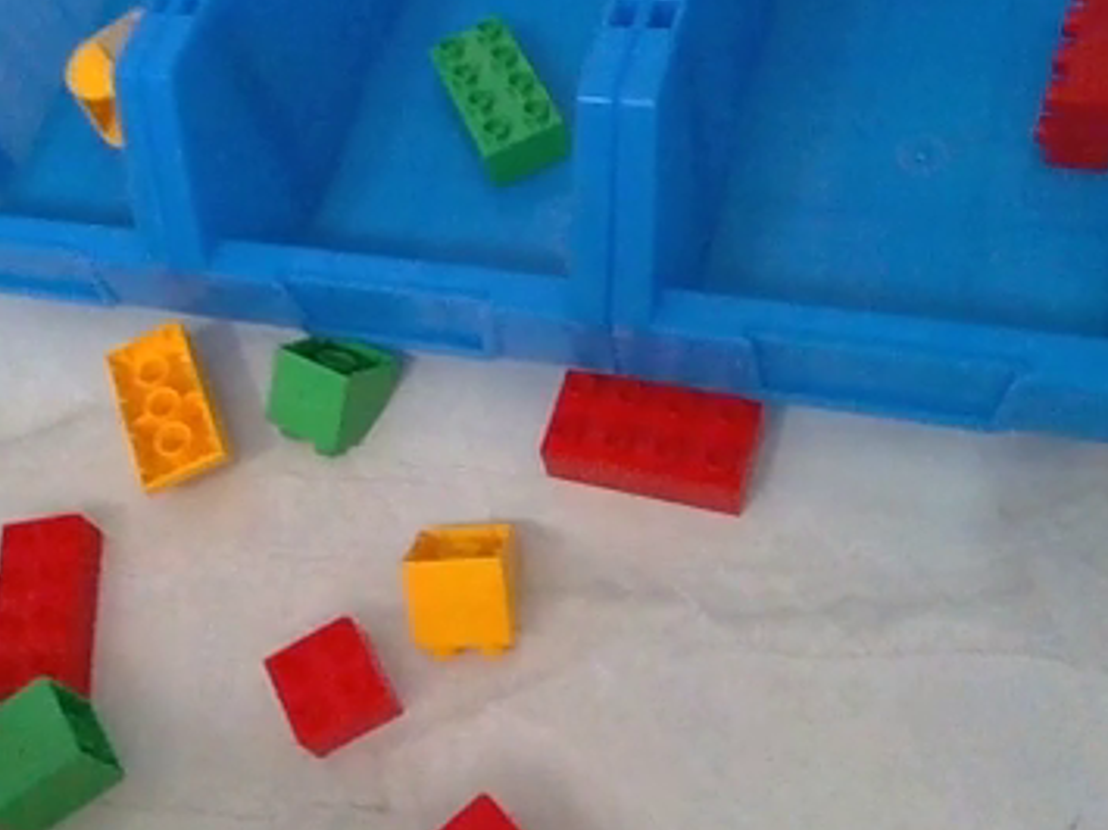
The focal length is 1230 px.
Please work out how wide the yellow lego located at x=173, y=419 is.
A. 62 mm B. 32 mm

B

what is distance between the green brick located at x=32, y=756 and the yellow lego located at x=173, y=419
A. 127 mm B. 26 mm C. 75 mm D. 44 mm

A

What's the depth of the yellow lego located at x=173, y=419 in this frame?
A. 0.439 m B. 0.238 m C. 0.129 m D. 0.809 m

A

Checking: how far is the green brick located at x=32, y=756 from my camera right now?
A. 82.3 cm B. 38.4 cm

B

